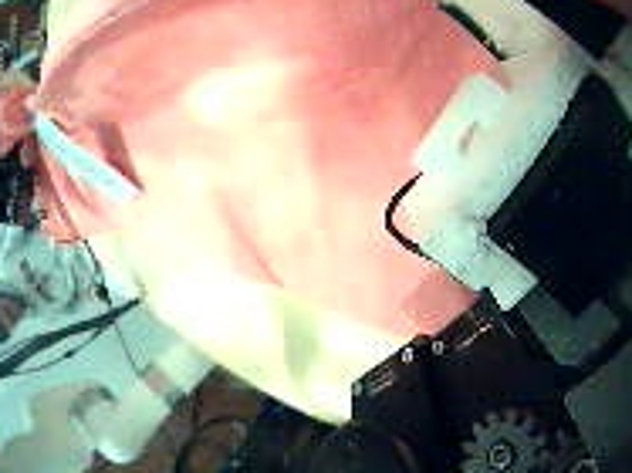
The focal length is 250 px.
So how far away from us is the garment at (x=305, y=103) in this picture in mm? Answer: 124 mm
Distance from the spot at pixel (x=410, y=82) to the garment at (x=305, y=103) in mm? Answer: 56 mm
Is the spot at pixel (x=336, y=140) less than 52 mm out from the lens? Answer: no
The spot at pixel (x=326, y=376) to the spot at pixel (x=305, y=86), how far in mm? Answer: 278 mm
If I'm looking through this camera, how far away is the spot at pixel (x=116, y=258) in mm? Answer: 465 mm
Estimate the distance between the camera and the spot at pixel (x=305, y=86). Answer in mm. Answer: 118 mm
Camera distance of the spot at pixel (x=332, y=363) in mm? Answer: 245 mm
